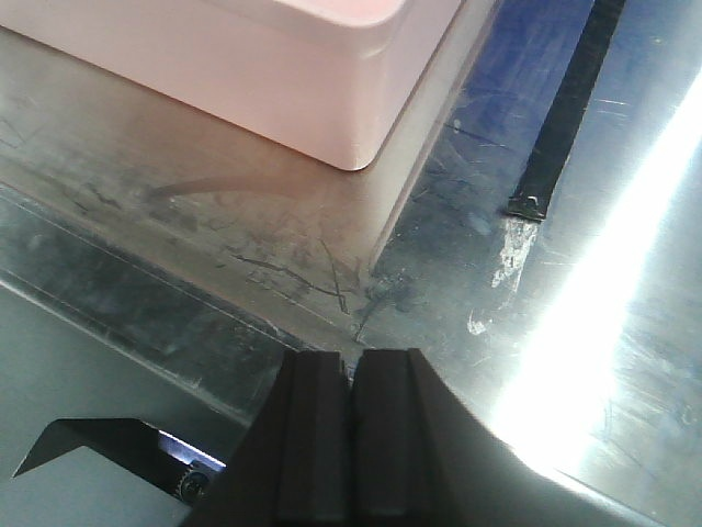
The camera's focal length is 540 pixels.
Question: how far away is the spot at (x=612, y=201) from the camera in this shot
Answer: about 25.4 centimeters

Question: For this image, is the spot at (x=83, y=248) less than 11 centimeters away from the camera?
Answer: no

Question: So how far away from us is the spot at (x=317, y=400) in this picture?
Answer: about 9.1 centimeters

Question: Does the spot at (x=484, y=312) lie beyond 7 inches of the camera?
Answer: yes

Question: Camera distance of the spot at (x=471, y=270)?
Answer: about 23.9 centimeters

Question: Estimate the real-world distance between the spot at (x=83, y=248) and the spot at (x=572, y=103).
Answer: about 24.9 centimeters

